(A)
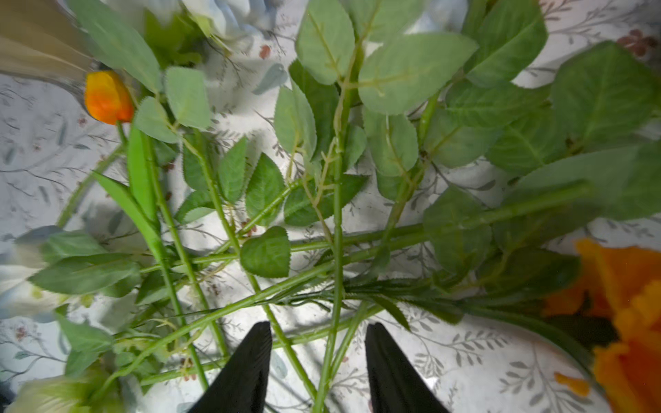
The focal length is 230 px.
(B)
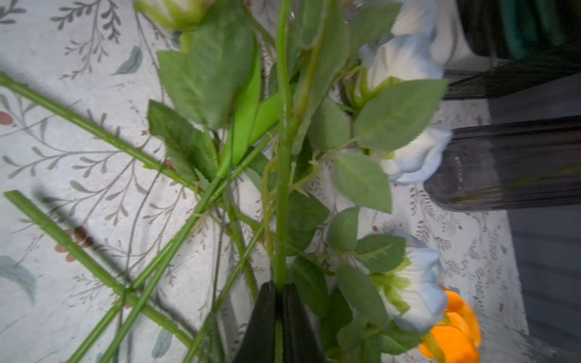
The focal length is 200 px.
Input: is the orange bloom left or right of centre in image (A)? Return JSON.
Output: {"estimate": "left"}
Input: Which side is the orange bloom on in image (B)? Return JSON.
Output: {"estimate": "right"}
